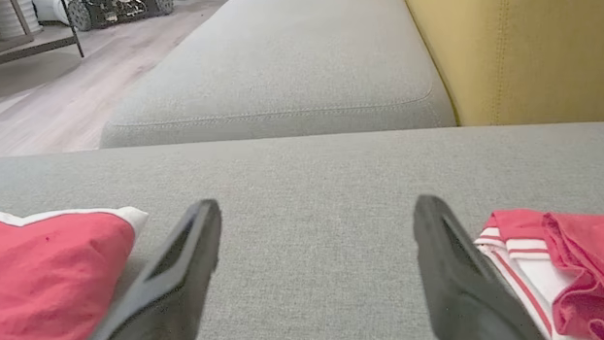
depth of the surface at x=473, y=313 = 7.9 cm
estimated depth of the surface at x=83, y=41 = 296.1 cm
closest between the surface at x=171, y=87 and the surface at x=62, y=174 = the surface at x=62, y=174
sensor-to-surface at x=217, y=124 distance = 71.6 cm
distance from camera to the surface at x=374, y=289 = 30.1 cm
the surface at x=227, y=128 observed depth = 71.4 cm
